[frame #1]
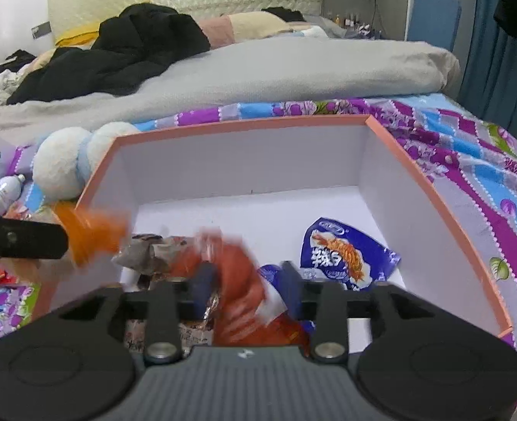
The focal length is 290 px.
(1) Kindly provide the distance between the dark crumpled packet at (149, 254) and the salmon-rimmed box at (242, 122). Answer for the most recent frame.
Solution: Approximately 18.5 cm
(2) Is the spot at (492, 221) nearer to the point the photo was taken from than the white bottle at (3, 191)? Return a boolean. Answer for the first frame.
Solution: True
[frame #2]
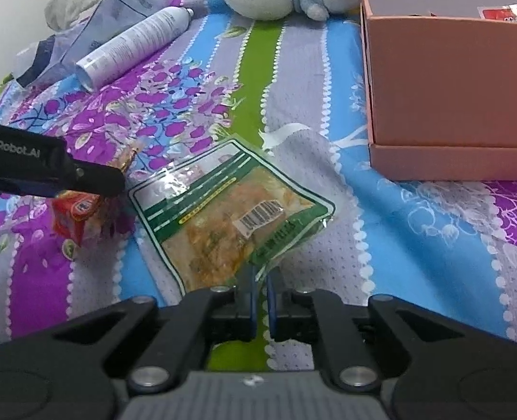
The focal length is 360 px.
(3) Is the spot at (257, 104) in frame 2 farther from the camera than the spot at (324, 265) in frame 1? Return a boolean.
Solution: True
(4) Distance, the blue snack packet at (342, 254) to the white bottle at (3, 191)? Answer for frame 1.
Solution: Approximately 57.9 cm
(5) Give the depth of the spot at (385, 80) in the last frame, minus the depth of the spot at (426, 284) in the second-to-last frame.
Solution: -6.1 cm
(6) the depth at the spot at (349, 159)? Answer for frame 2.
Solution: Approximately 23.5 cm
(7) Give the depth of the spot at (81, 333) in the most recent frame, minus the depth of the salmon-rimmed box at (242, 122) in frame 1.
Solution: -25.8 cm
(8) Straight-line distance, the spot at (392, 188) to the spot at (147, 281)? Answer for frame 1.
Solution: Approximately 29.7 cm
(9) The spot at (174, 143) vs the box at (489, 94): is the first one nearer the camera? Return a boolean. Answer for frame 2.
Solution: False
